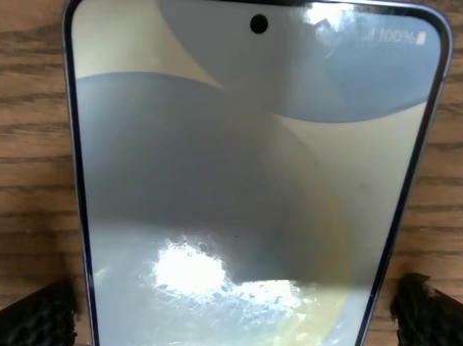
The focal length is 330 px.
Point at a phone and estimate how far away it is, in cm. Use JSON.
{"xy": [254, 183], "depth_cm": 7.3}
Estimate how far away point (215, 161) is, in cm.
7.2
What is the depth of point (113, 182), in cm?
7.4
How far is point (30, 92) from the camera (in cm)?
7.4
